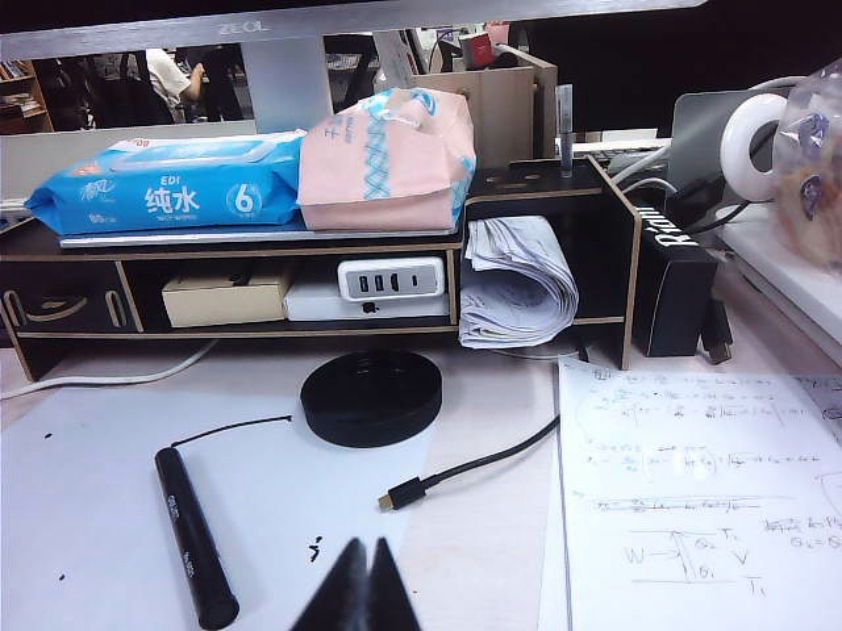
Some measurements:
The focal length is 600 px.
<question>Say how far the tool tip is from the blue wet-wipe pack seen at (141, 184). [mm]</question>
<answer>Estimated at 401 mm.</answer>
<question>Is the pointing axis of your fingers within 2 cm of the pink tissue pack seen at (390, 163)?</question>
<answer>No.</answer>
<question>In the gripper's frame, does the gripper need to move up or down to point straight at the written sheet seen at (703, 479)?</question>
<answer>In the gripper's own frame, pointing straight at the written sheet seen at (703, 479) requires the gripper to move down.</answer>
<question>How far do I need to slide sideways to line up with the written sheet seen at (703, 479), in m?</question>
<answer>It comes to 0.161 m to the right.</answer>
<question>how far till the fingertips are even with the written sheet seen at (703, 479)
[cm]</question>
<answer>The written sheet seen at (703, 479): 18.3 cm.</answer>
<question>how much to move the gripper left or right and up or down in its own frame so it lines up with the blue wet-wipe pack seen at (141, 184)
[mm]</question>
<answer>You'd move 200 mm to the left and 62 mm down.</answer>
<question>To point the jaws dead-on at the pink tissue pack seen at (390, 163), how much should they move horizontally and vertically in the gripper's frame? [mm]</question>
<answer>The sideways and vertical offset from the gripper's axis to the pink tissue pack seen at (390, 163) is 24 mm to the left and 43 mm down.</answer>
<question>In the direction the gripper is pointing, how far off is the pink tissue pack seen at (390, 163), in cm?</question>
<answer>Around 33.4 cm to go.</answer>
